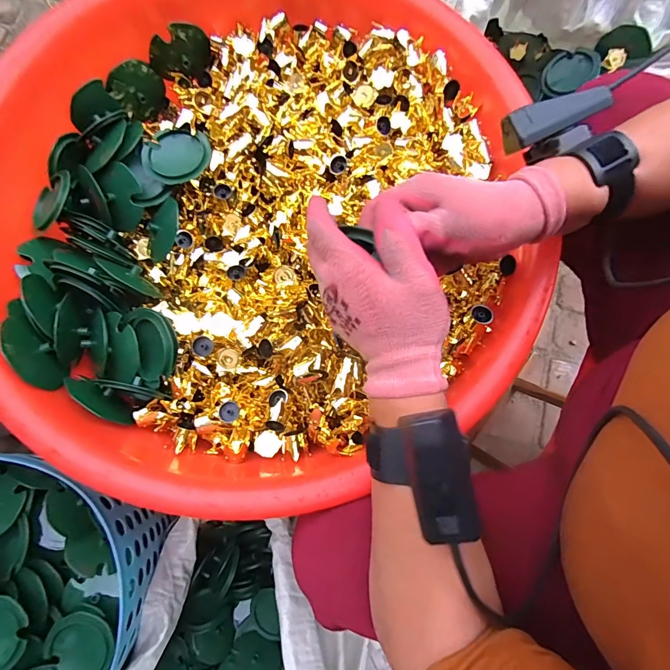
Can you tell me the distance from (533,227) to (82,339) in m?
0.425

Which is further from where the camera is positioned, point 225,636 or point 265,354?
point 225,636

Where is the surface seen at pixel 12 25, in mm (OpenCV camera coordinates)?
(-857, -822, 992)

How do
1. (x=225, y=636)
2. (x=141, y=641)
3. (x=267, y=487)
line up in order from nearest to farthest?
(x=267, y=487)
(x=141, y=641)
(x=225, y=636)

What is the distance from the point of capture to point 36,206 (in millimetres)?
408

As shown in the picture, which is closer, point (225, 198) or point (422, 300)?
point (422, 300)

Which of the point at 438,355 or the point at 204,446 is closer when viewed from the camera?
the point at 438,355

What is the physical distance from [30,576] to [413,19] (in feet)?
2.537

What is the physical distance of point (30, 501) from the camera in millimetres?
452

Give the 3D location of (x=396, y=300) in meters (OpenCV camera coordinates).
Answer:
(0.039, -0.021, 0.234)

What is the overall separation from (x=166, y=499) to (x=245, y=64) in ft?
1.588

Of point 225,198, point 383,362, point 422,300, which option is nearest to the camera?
point 422,300

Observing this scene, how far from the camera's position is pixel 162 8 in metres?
0.439

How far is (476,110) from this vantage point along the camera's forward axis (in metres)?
0.423

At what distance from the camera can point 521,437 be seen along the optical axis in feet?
2.520

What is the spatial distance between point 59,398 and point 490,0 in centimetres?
63.8

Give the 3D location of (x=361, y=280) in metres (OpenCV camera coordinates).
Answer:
(0.017, -0.035, 0.243)

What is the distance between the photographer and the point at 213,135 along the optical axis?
1.420 feet

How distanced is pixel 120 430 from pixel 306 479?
184 mm

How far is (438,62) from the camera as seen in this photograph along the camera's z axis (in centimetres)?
41.7

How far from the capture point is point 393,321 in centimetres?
24.1

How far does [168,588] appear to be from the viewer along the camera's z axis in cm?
52.5

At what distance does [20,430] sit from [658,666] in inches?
16.70
